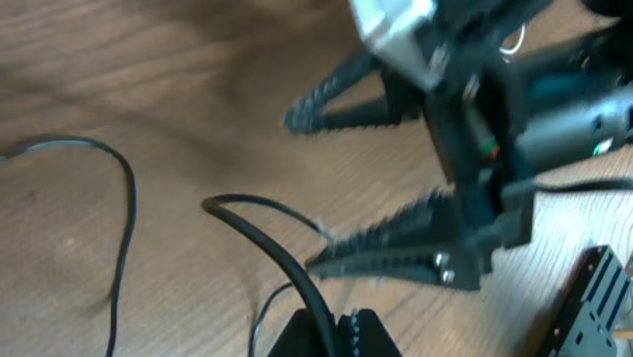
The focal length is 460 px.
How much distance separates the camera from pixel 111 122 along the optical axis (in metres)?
0.310

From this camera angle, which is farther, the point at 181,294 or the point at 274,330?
the point at 274,330

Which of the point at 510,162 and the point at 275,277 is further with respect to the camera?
the point at 275,277

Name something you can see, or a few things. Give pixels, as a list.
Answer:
- cable (122, 257)

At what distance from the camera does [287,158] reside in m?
0.368

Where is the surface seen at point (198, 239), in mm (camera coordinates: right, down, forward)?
(-81, 42, 318)

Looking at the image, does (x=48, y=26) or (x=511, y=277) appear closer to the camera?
(x=48, y=26)

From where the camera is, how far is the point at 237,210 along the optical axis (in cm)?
33.7

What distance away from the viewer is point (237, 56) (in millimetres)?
371

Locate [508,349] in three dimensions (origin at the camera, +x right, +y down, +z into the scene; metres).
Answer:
(0.186, 0.165, 0.433)

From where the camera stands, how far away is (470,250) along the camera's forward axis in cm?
18.6

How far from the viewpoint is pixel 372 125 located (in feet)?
0.908

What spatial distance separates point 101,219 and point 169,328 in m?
0.080

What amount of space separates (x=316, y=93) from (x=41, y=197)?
17.7 cm

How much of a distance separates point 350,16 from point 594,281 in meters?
0.396

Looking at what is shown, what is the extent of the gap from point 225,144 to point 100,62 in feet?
0.329

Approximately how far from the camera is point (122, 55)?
1.067ft

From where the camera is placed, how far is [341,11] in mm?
441
